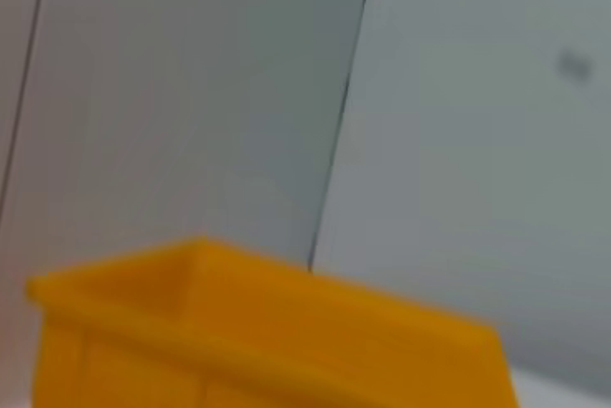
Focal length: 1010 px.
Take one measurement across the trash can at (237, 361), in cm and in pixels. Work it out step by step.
Actual span ≈ 22.4 cm
Edge pixels: (37, 361), (505, 361)
Span in pixels = 505 - 37 = 468 px
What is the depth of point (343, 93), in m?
0.92
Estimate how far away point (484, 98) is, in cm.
91.0
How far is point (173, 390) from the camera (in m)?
0.43
